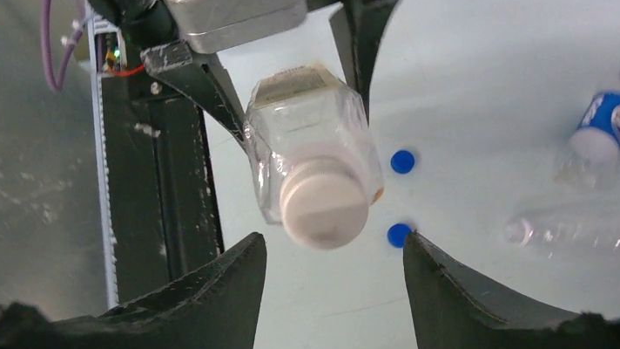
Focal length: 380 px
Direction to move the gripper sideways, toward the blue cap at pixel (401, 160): right.
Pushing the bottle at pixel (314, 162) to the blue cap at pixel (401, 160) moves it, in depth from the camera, farther
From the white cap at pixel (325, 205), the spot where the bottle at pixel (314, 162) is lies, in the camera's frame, 5 millimetres to the left, 18 millimetres up and 0 millimetres back.
